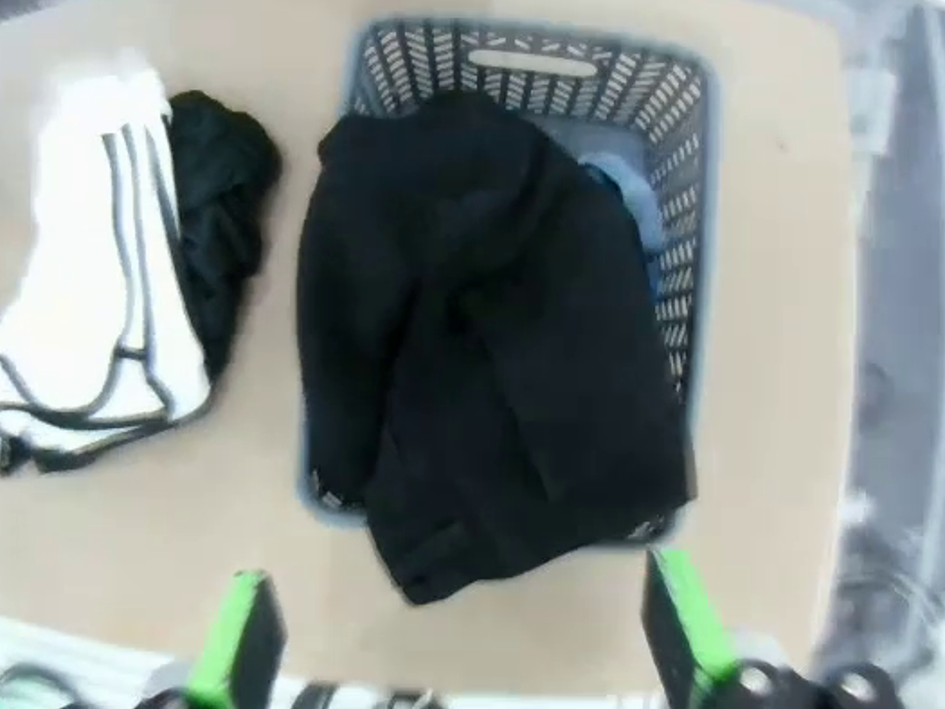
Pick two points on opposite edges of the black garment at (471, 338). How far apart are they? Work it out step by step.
Actual size: about 18.3 cm
Edge pixels: (303, 380), (649, 295)
Apparent size = sqrt((649 - 303)^2 + (380 - 295)^2) = 356 px
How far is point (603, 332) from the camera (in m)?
0.309
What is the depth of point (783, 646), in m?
0.507
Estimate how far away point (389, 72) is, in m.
0.399
